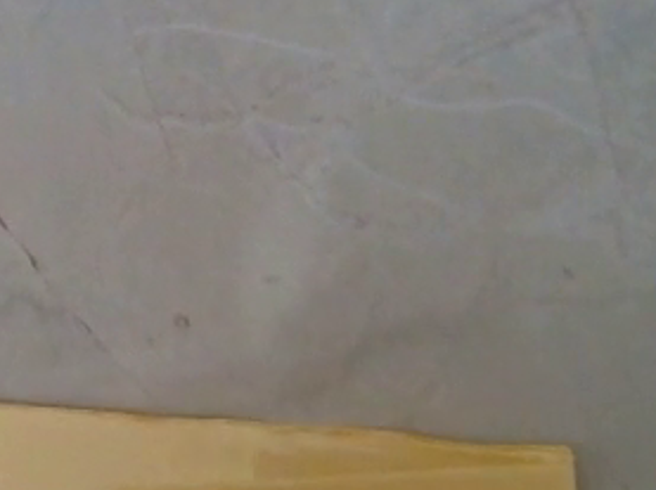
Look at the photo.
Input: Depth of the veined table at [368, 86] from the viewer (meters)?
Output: 0.094 m
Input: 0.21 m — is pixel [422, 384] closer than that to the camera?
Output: yes
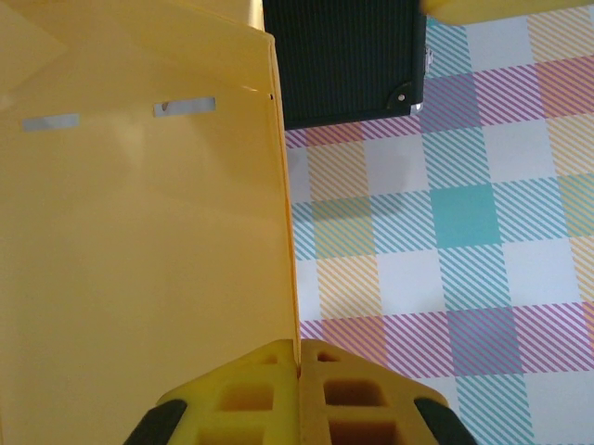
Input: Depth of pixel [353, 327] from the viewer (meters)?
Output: 0.521 m
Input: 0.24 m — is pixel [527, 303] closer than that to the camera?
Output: no
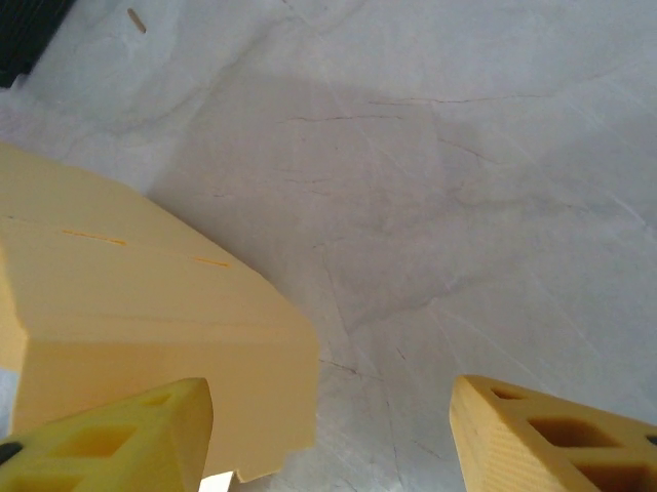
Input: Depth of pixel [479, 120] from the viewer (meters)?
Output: 0.153 m
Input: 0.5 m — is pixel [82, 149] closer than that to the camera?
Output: yes
